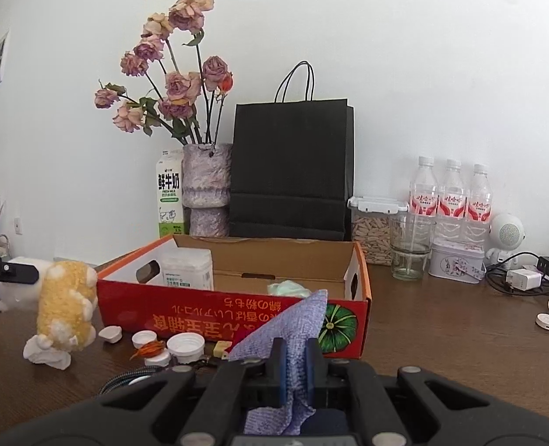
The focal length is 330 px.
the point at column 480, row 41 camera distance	56 cm
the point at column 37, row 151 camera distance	117 cm
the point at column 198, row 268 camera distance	39 cm
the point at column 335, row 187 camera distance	63 cm
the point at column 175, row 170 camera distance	79 cm
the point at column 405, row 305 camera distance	45 cm
